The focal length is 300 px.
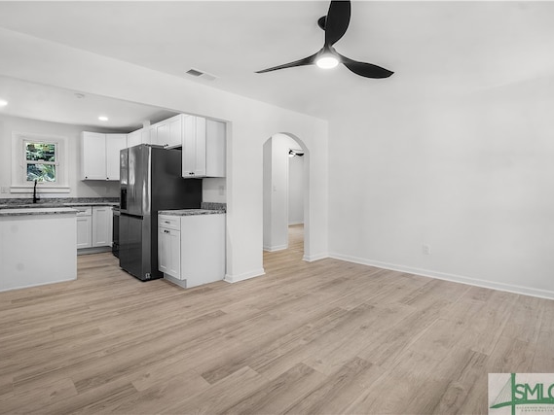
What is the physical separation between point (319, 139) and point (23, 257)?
4452 mm

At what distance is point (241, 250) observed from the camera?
4046 mm

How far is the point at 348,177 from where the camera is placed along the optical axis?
5107 mm

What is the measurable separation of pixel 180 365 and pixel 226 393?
0.44 meters

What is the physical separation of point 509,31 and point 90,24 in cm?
328

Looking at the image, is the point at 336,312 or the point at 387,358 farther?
the point at 336,312

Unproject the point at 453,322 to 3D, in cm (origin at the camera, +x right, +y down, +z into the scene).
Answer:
(158, 103, 273)

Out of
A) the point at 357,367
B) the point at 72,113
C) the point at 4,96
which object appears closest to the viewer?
the point at 357,367

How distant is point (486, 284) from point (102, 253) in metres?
6.20

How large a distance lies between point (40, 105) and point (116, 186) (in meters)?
2.24

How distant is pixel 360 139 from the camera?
194 inches

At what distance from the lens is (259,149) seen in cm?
421

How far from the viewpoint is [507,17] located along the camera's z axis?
7.28 feet

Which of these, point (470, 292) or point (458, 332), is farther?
point (470, 292)

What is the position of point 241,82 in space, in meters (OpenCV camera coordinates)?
(-0.40, -1.44, 3.48)

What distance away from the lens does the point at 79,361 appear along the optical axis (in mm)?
2067

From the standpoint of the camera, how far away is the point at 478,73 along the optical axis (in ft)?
10.6

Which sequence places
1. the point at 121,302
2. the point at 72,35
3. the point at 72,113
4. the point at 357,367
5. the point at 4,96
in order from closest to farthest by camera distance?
the point at 357,367 < the point at 72,35 < the point at 121,302 < the point at 4,96 < the point at 72,113

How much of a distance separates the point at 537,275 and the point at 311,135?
3.49m

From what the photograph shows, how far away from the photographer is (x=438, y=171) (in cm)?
412

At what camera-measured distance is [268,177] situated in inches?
243

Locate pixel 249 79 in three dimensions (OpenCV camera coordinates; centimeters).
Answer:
(-30, -144, 340)

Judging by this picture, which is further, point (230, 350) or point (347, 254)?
point (347, 254)
